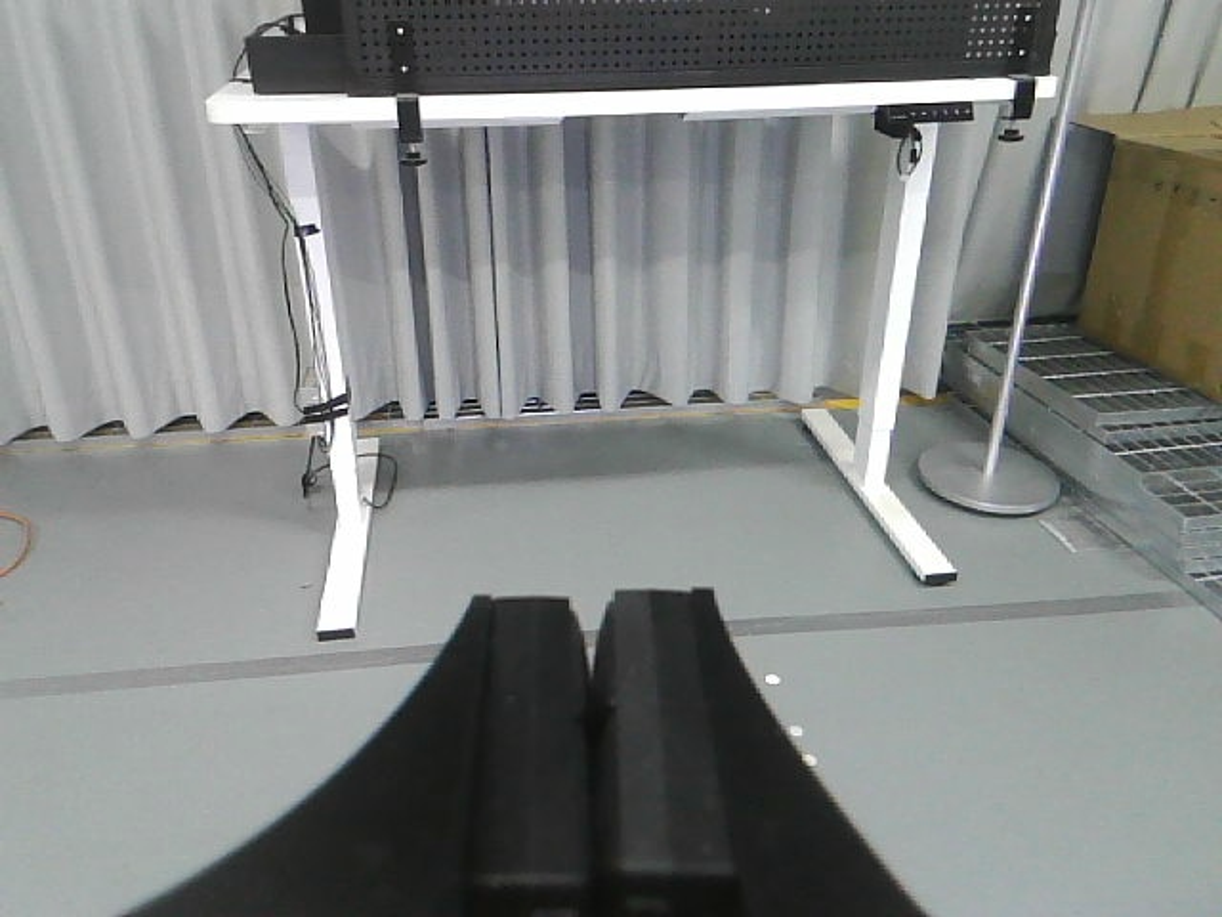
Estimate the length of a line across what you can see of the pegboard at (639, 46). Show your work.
Real size ≈ 97.0 cm
Opposite edges: (348, 46), (1051, 46)
Size in the image = 1051 - 348 = 703 px
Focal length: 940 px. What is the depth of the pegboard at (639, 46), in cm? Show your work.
Depth = focal length * real size / size in the image = 940 * 97.0 / 703 = 129.7 cm
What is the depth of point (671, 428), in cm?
219.1
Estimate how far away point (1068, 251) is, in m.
2.377
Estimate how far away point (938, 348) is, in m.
2.253
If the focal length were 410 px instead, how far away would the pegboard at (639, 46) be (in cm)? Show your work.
Depth = focal length * real size / size in the image = 410 * 97.0 / 703 = 56.6 cm
